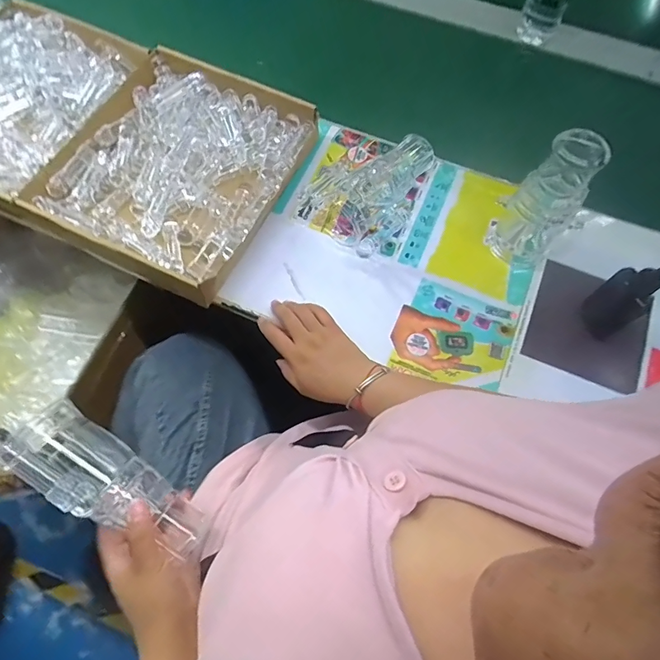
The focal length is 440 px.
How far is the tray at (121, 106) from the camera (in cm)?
59.9
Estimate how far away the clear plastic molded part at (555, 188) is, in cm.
50.9
